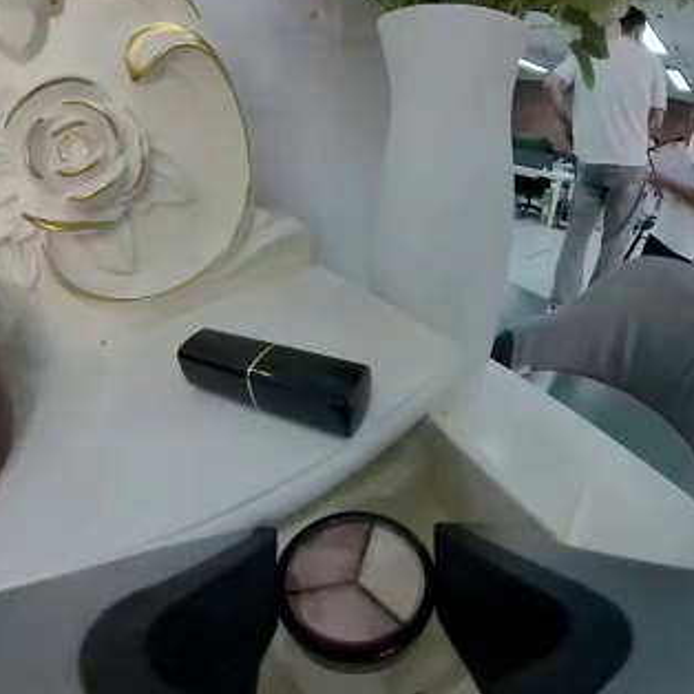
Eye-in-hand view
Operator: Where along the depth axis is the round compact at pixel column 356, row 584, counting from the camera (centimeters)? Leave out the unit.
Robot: 8.5
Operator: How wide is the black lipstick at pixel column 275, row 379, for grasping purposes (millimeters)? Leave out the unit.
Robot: 24
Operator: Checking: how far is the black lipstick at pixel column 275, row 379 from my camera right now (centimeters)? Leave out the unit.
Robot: 10.8
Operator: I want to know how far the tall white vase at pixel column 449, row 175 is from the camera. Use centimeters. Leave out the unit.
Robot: 15.0
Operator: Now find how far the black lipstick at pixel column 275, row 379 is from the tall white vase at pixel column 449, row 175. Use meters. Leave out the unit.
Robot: 0.132
